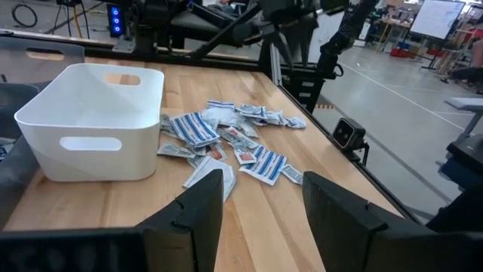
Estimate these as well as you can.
> Taking the top-left corner as the origin, which would have the maximum y pixel coordinate, the blue-striped packet at pixel 195,131 or the white packet at pixel 230,177?
the white packet
> If pixel rows were numbered from the bottom of the photo upward, which of the white packet at pixel 230,177 or the blue-striped packet at pixel 195,131 would sit on a higher-numbered row?
the blue-striped packet
